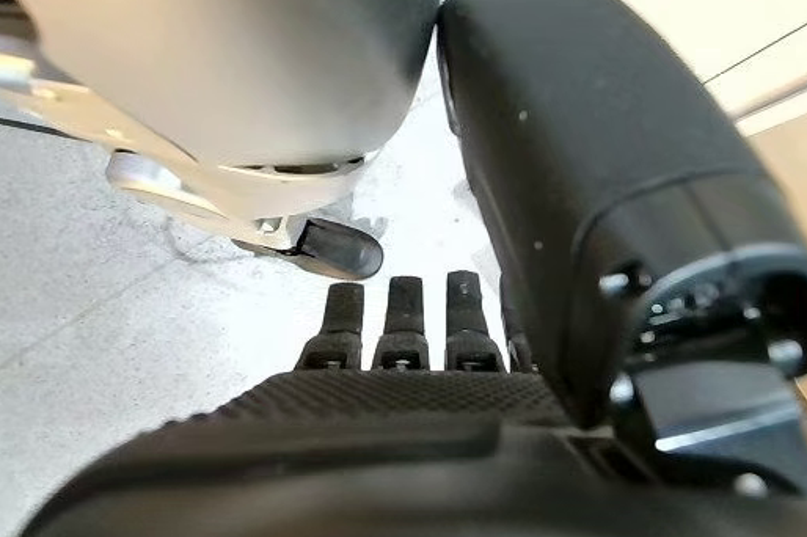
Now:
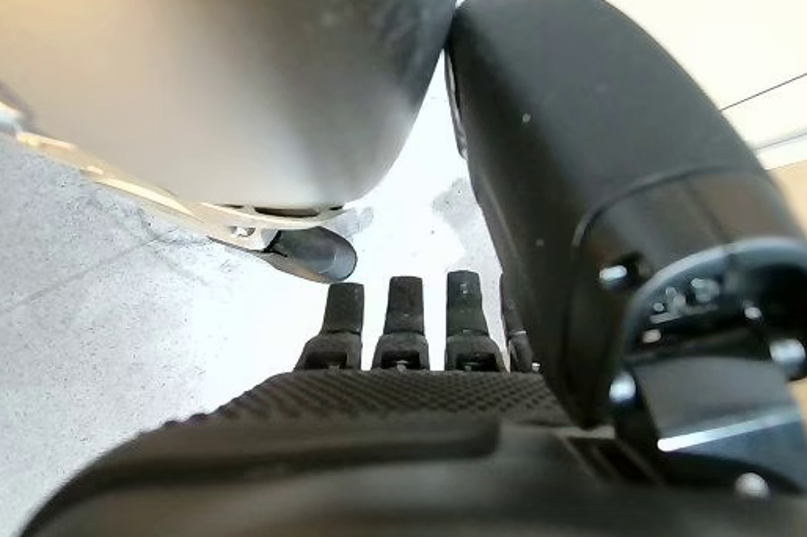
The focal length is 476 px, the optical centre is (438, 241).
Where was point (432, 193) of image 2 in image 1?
[452, 181]
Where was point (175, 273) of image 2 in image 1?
[209, 284]
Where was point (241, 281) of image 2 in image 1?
[272, 286]
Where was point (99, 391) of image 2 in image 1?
[147, 405]
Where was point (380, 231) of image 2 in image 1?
[404, 223]
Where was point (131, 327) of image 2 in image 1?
[171, 340]
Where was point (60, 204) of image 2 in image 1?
[93, 227]
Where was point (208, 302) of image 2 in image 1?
[242, 309]
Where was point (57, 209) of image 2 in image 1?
[91, 232]
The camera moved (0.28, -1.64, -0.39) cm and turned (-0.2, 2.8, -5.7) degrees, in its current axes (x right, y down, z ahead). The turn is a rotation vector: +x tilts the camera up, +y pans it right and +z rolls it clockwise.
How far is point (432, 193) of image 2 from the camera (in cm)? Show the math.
Same point in image 1: (452, 181)
Lens distortion: small
With the camera's turn undone = (452, 181) rotated by (0.2, -2.8, 5.7) degrees = (435, 180)
Parallax in y = 180 - 193 = -13 px
Pixels from centre = 180 - 241 = -61 px
Depth = (focal length * move down - pixels from centre * move ahead) / parallax = (476 * (-1.64) - (-61) * (-0.39)) / (-13) = (-780.64 - 23.79) / (-13) = -804.43 / (-13) = 61.9 cm
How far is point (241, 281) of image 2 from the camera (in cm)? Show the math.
Same point in image 1: (272, 286)
Lens distortion: small
With the camera's turn undone = (272, 286) rotated by (0.2, -2.8, 5.7) degrees = (242, 267)
Parallax in y = 267 - 281 = -14 px
Pixels from centre = 267 - 241 = 26 px
Depth = (focal length * move down - pixels from centre * move ahead) / parallax = (476 * (-1.64) - 26 * (-0.39)) / (-14) = (-780.64 - (-10.14)) / (-14) = -770.5 / (-14) = 55.0 cm
